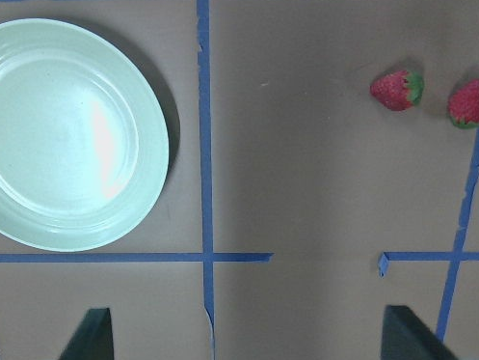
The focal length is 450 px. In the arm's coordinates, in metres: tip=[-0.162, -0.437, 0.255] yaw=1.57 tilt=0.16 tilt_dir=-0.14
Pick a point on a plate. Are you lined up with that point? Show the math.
Plate: pixel (50, 134)
Where the gripper would land: (238, 148)
Offset right in the image ≈ -0.164 m
Offset up in the image ≈ 0.017 m
Image right, in the arm's axes = (cos(yaw), sin(yaw)) = (cos(1.57), sin(1.57)) = (0.001, 1.000)
Image up, in the arm's axes = (-sin(yaw), cos(yaw)) = (-1.000, 0.001)
Move = offset right * image right + offset up * image up = -0.164 * (0.001, 1.000) + 0.017 * (-1.000, 0.001) = (-0.017, -0.164) m
Goal = tip + move = (-0.162, -0.437) + (-0.017, -0.164) = (-0.179, -0.601) m
Length of the move = sqrt((-0.017)^2 + (-0.164)^2) = 0.165 m
Lined up (within 0.02 m)? 0.165 >= 0.02, so no
